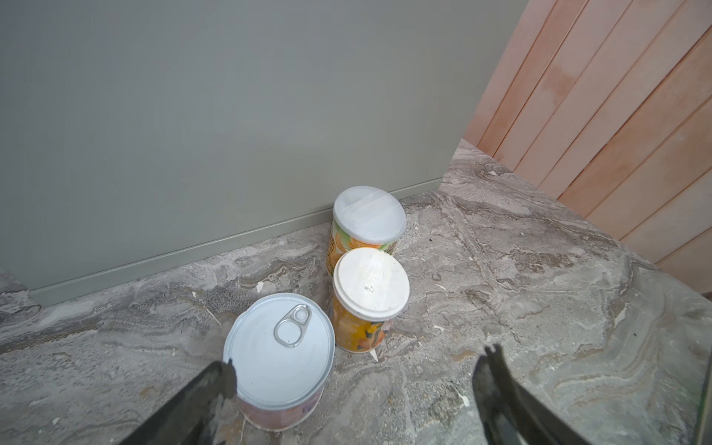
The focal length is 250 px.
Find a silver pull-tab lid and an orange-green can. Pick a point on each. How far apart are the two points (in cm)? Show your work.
Silver pull-tab lid: at (297, 316), depth ≈ 19.3 cm
Orange-green can: at (372, 286), depth ≈ 20.5 cm
Gap in the image plane ≈ 6.1 cm
Depth gap = 20.5 - 19.3 = 1.2 cm
Distance = √(gap in the image plane² + depth gap²) = √(6.1² + 1.2²) = 6.2 cm
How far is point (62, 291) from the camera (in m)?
0.217
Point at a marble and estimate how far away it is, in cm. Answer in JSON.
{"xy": [523, 279], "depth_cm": 35.5}
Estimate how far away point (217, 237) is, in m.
0.273
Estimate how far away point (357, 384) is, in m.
0.223
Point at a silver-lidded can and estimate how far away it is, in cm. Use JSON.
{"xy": [280, 337], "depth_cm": 18.0}
